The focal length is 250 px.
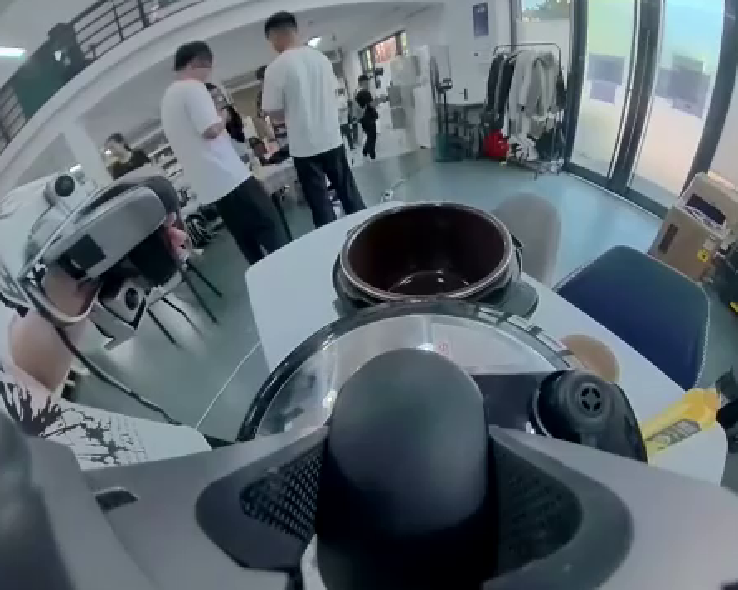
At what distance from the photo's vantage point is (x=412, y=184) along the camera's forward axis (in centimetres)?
322.8

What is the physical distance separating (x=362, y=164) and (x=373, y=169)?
19.18 inches

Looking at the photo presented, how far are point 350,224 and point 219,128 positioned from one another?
1.124 meters

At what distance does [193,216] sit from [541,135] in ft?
15.855

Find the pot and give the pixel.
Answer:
(428, 251)

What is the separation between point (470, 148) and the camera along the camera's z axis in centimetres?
361.5

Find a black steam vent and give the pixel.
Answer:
[589,413]

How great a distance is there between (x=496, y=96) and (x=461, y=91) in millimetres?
1132

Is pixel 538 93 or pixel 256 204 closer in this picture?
pixel 256 204

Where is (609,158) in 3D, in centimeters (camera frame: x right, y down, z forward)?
(287.4, -176.6, 204.5)

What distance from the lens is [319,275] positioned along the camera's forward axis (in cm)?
77.3

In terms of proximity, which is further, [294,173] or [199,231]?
[199,231]

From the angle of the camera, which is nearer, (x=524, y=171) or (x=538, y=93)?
(x=538, y=93)

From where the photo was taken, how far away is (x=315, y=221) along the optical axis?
2.001 m

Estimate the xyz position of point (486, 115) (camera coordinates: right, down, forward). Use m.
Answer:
(1.717, -2.828, 3.160)

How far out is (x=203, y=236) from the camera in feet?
10.888

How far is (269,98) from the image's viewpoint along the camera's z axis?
4.463 feet

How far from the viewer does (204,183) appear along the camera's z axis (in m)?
1.462

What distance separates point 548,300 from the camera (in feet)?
1.552
